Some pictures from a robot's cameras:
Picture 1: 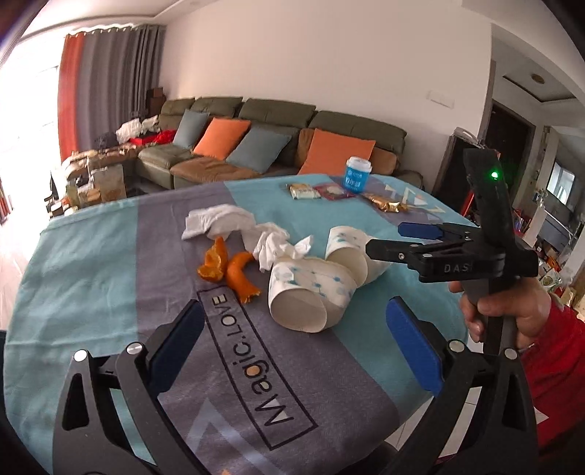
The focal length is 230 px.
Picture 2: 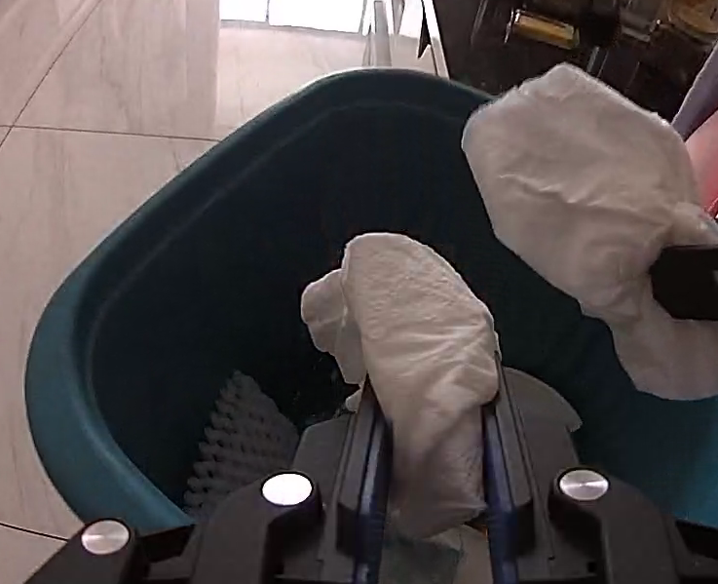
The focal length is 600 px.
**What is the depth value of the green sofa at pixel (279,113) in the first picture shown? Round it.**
163 cm

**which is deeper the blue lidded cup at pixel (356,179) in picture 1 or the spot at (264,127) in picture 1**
The spot at (264,127) in picture 1

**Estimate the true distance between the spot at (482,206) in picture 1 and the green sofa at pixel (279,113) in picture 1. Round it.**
181 cm

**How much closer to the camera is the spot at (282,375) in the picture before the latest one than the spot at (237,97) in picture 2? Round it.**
113 cm

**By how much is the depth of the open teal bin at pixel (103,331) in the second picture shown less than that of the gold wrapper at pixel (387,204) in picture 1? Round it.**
27 cm

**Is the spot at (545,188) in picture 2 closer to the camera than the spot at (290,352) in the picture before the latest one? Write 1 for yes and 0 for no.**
1

